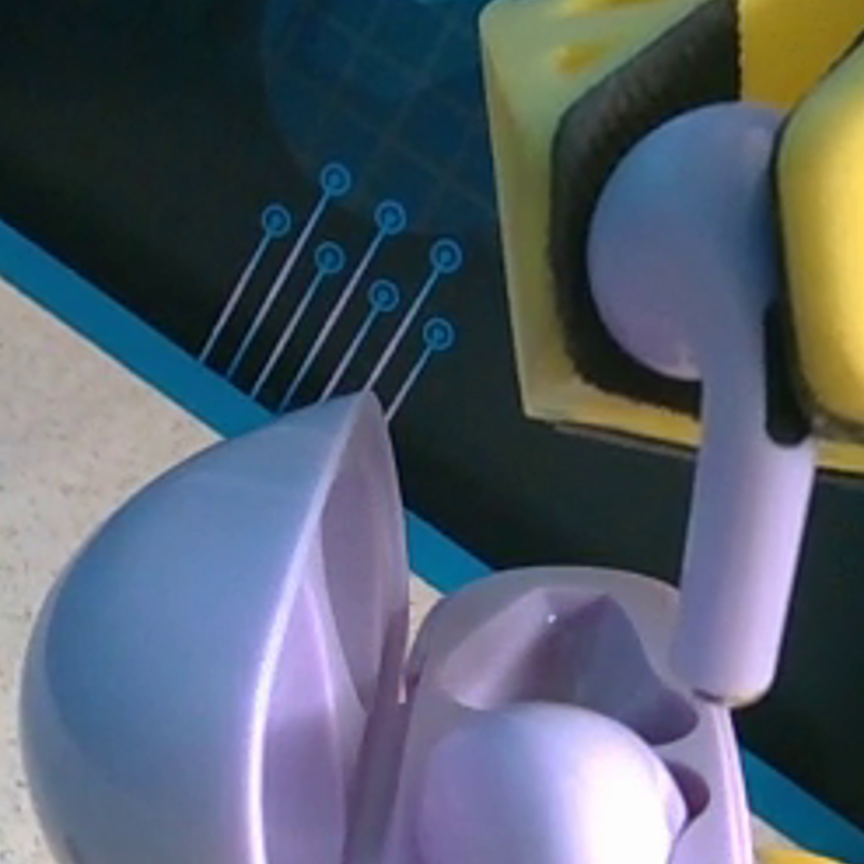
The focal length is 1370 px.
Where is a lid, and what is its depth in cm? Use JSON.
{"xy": [211, 673], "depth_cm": 6.3}
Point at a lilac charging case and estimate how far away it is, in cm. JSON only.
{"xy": [257, 806], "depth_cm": 6.0}
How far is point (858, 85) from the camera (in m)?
0.066
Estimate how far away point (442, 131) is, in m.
0.715
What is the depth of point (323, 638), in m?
0.073
